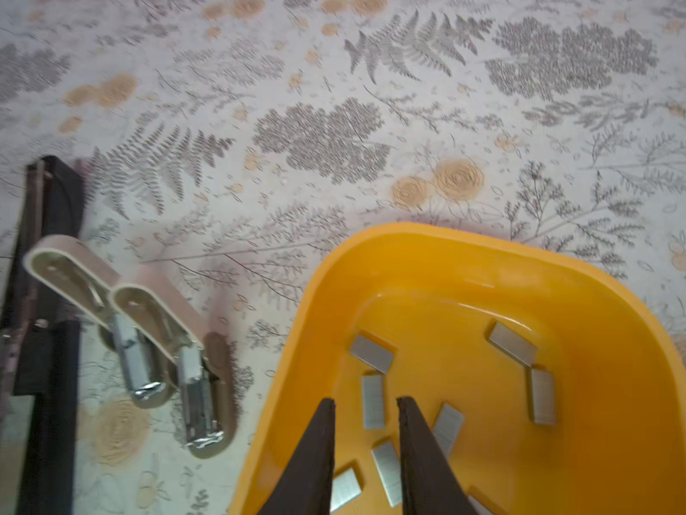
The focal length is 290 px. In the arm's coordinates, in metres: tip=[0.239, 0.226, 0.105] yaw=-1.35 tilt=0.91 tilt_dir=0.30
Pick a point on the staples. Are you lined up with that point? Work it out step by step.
Staples: pixel (372, 354)
Where the gripper would land if lowered straight down: (379, 405)
Error right in the image ~ -0.004 m
Error up in the image ~ 0.028 m
Image right, in the arm's axes = (cos(yaw), sin(yaw)) = (cos(-1.35), sin(-1.35)) = (0.219, -0.976)
Image up, in the arm's axes = (-sin(yaw), cos(yaw)) = (0.976, 0.219)
Move = error right * image right + error up * image up = -0.004 * (0.219, -0.976) + 0.028 * (0.976, 0.219) = (0.026, 0.010) m
New position = tip + move = (0.239, 0.226) + (0.026, 0.010) = (0.265, 0.236) m
Distance to move = sqrt(0.026**2 + 0.010**2) = 0.028 m
Lined up (within 0.02 m)? 0.028 >= 0.02, so no
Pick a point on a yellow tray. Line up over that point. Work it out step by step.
Yellow tray: pixel (450, 232)
Where the gripper would land if lowered straight down: (379, 405)
Error right in the image ~ 0.041 m
Error up in the image ~ 0.075 m
Image right, in the arm's axes = (cos(yaw), sin(yaw)) = (cos(-1.35), sin(-1.35)) = (0.219, -0.976)
Image up, in the arm's axes = (-sin(yaw), cos(yaw)) = (0.976, 0.219)
Move = error right * image right + error up * image up = 0.041 * (0.219, -0.976) + 0.075 * (0.976, 0.219) = (0.082, -0.024) m
New position = tip + move = (0.239, 0.226) + (0.082, -0.024) = (0.321, 0.202) m
Distance to move = sqrt(0.082**2 + (-0.024)**2) = 0.085 m
Lined up already (within 0.02 m)? 0.085 >= 0.02, so no
